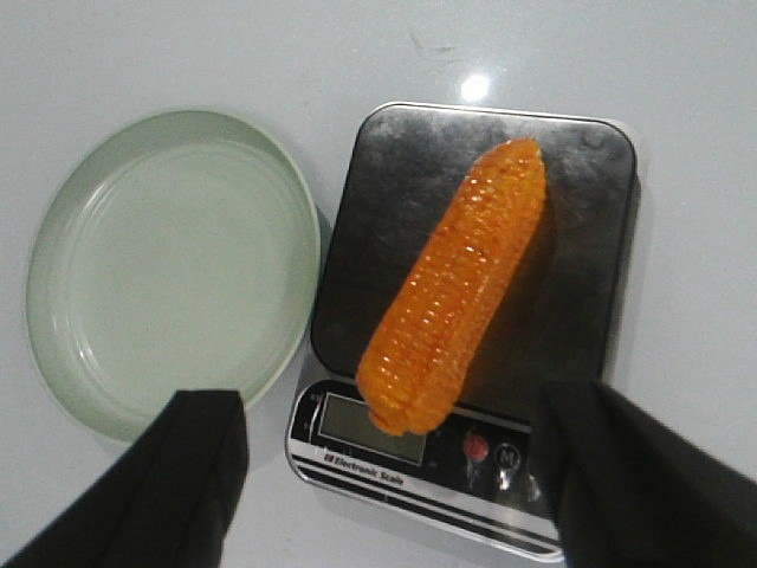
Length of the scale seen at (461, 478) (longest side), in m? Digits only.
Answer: 0.197
